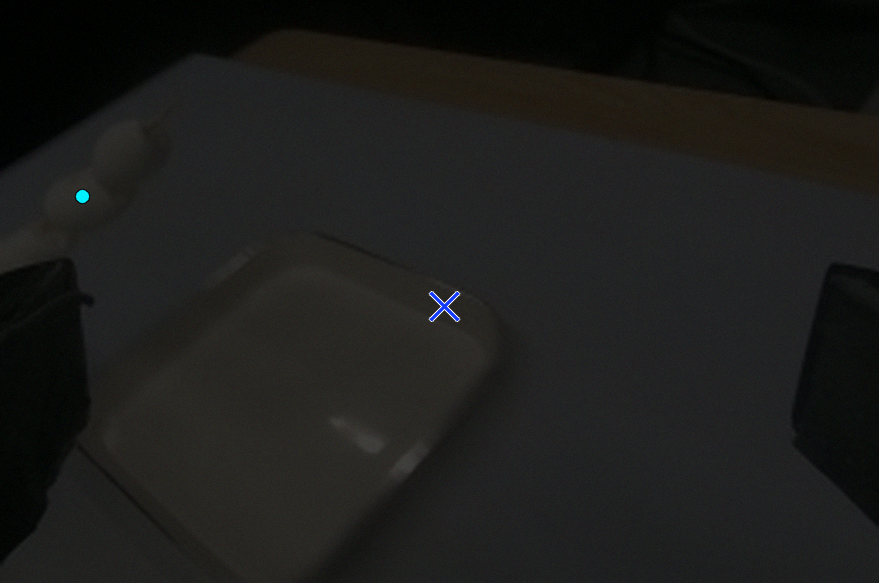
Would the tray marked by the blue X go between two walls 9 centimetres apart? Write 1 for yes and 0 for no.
0
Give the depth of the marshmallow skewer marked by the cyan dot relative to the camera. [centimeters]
The estimated depth of the marshmallow skewer marked by the cyan dot from the camera is 23.5 centimetres.
